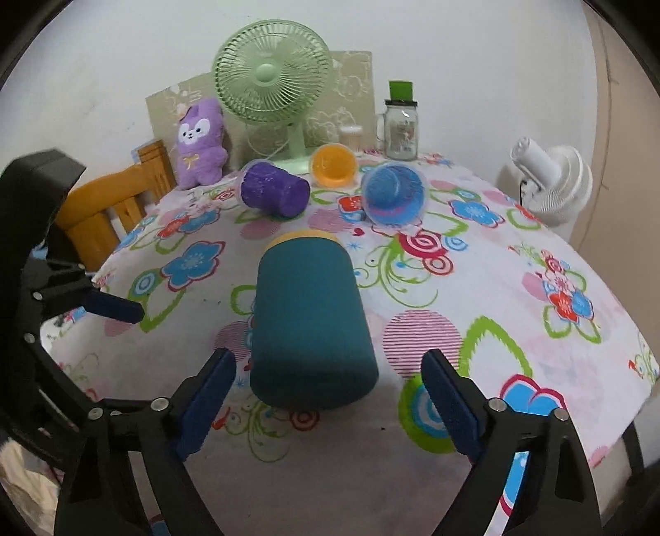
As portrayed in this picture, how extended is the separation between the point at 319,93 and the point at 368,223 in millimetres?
282

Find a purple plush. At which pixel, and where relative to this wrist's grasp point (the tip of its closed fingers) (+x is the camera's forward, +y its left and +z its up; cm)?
(200, 142), offset (33.3, 29.3, 35.6)

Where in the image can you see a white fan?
(548,181)

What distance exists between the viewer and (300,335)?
4.34 inches

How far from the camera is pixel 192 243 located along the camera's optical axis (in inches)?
12.01

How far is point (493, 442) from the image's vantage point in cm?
4.8

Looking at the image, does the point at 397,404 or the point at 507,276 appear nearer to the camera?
the point at 397,404

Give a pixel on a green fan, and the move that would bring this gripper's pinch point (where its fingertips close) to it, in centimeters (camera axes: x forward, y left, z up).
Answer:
[272,78], offset (18.4, 9.3, 37.4)

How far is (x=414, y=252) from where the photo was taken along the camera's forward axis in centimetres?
24.1

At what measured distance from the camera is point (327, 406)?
4.88 inches

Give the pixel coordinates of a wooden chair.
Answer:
[111,202]

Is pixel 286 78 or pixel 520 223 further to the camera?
pixel 286 78

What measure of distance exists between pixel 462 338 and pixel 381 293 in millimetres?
75

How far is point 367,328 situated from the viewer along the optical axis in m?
0.131

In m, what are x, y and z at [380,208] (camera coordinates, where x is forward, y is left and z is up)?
(0.297, -0.063, 0.090)

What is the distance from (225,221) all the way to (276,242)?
0.218 metres

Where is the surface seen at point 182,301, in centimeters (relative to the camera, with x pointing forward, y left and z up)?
(21.9, 14.2, -1.9)

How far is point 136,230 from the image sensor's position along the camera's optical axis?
385 millimetres

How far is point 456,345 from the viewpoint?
0.158 m

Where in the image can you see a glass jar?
(401, 128)

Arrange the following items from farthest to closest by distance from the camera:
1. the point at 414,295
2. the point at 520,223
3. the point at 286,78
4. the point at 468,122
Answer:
the point at 468,122, the point at 286,78, the point at 520,223, the point at 414,295

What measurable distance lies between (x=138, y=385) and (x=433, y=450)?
8.36 inches
